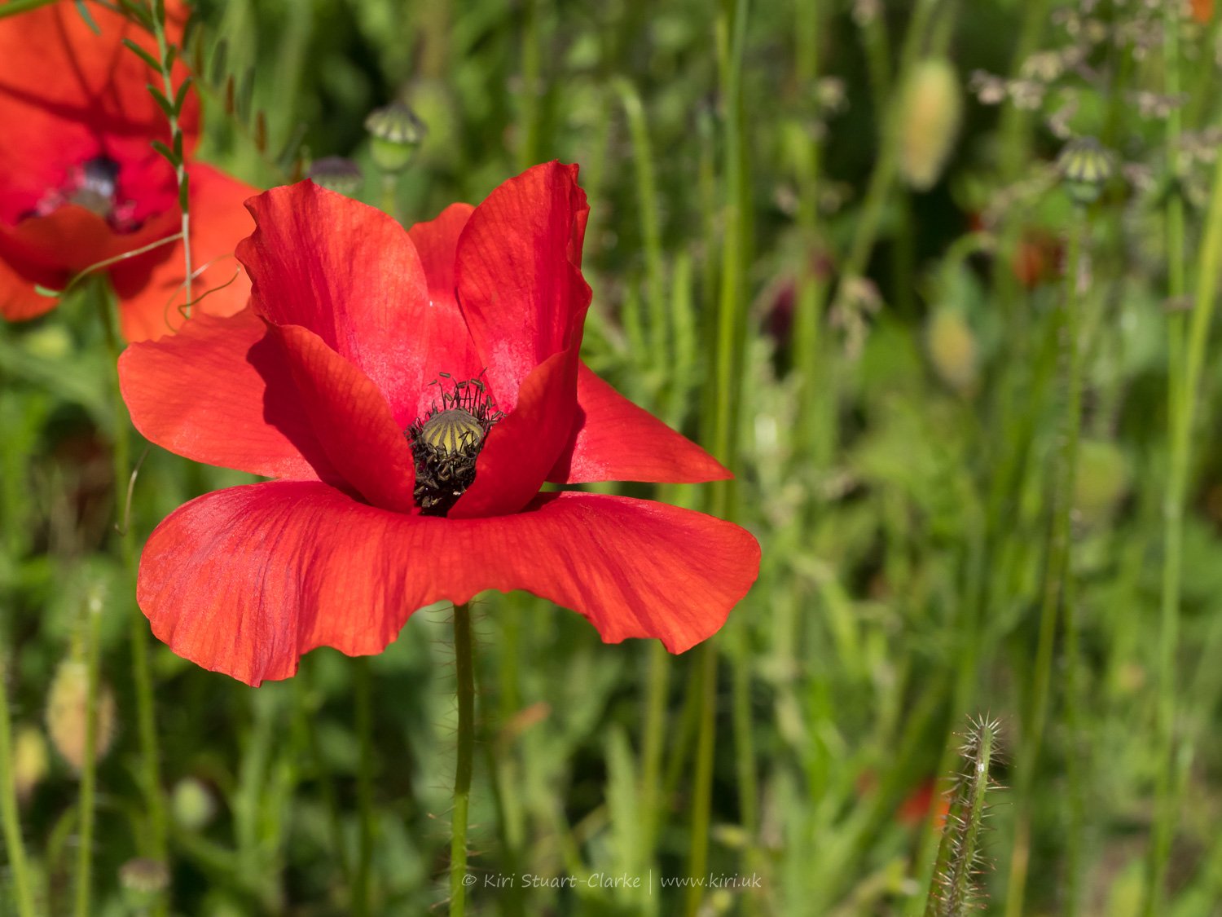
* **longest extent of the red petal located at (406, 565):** 0.073 m
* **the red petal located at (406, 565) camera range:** 0.229 m
